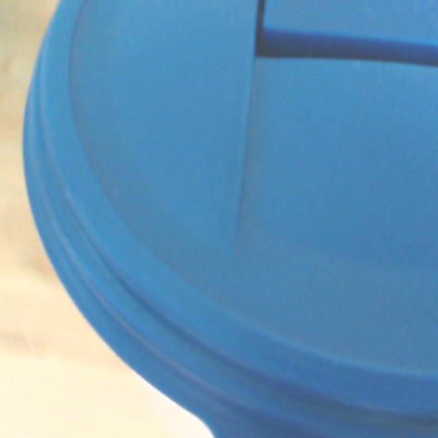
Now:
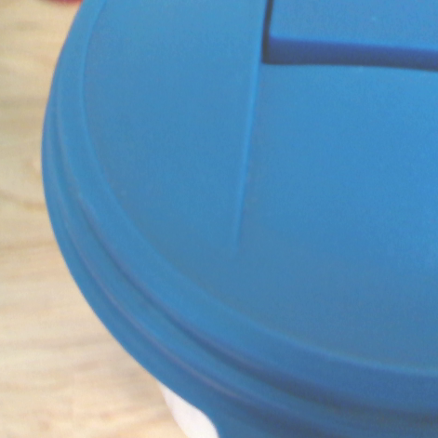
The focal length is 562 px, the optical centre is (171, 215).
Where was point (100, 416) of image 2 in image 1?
[34, 269]
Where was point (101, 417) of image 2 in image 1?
[34, 270]
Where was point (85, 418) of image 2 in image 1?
[21, 268]
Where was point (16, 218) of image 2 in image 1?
[15, 111]
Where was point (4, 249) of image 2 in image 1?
out of view
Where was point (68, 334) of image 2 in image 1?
[28, 205]
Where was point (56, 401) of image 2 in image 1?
[4, 250]
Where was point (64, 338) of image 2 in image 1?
[24, 208]
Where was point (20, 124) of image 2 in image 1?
[41, 41]
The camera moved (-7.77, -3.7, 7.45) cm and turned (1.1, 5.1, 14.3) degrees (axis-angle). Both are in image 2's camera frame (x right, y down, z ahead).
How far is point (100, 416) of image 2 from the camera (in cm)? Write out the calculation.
Match in image 1: (34, 269)
Lens distortion: small
Without the rotation = (34, 269) rotated by (-1.1, -5.1, -14.3) degrees = (-1, 321)
Parallax in x = -1 - 100 = -101 px
Pixels from centre = -1 - 171 = -172 px
Depth = (focal length * move right - pixels from centre * move ahead) / parallax = (562 * (-7.77) - (-172) * 7.45) / (-101) = (-4366.74 - (-1281.4)) / (-101) = -3085.34 / (-101) = 30.5 cm
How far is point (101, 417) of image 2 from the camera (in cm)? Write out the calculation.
Match in image 1: (34, 270)
Lens distortion: small
Without the rotation = (34, 270) rotated by (-1.1, -5.1, -14.3) degrees = (0, 322)
Parallax in x = 0 - 101 = -101 px
Pixels from centre = 0 - 171 = -171 px
Depth = (focal length * move right - pixels from centre * move ahead) / parallax = (562 * (-7.77) - (-171) * 7.45) / (-101) = (-4366.74 - (-1273.95)) / (-101) = -3092.79 / (-101) = 30.6 cm
